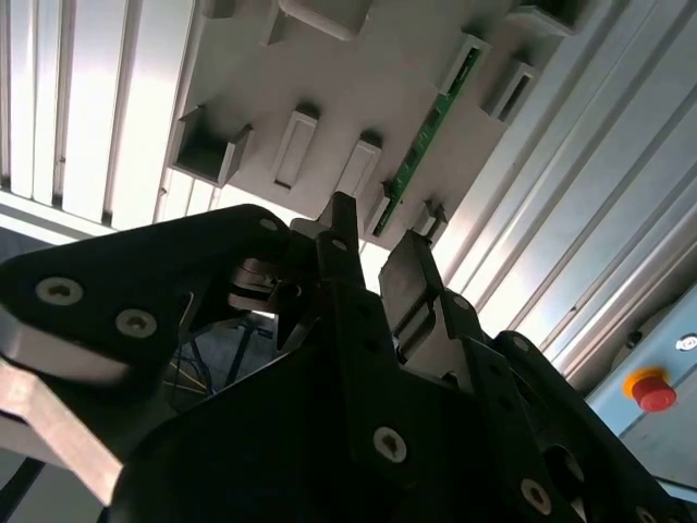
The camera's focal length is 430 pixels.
Euclidean distance the surface at (x=626, y=441) to the surface at (x=548, y=205): 255 millimeters
direct distance the surface at (x=404, y=373)–the surface at (x=631, y=204): 315 millimeters
nearest pick (the surface at (x=631, y=204), the surface at (x=626, y=441)): the surface at (x=631, y=204)
camera range to the surface at (x=384, y=375): 79 millimeters
depth reading for the surface at (x=548, y=205): 326 millimeters
distance between the surface at (x=218, y=216) and the surface at (x=384, y=375): 57 millimeters
